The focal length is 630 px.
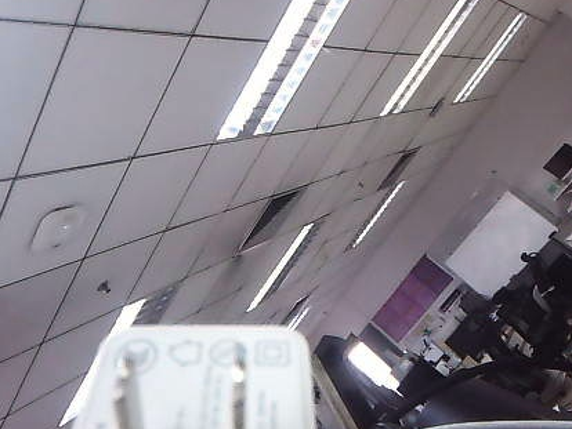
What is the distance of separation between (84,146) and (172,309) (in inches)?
84.47

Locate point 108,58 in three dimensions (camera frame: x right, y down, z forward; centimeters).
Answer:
(-59.1, -52.0, 206.3)

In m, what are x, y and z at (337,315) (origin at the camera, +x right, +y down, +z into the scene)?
(0.661, 1.290, 8.099)

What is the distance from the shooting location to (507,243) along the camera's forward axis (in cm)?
748.3

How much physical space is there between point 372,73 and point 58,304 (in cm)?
242.0

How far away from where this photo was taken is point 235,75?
2.798 metres

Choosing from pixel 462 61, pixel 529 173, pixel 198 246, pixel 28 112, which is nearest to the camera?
pixel 28 112

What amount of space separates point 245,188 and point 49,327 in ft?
4.452

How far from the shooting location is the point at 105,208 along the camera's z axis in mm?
2691

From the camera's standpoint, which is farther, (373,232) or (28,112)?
(373,232)

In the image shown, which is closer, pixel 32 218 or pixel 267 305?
pixel 32 218

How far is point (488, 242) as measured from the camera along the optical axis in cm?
756.5

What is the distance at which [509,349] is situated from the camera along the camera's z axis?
608.5 cm

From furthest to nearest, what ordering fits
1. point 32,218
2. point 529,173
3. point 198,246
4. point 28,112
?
point 529,173, point 198,246, point 32,218, point 28,112

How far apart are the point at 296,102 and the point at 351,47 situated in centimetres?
45.5

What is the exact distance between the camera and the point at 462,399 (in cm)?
26.8

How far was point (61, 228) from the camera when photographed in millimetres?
2543

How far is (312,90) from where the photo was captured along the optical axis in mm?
3560

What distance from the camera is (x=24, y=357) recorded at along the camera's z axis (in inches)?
120.54

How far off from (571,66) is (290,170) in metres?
4.574

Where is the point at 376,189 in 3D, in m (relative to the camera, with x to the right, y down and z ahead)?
(0.901, -0.249, 6.289)

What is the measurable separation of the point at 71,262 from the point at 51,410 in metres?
1.476

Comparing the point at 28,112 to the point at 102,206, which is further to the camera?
the point at 102,206
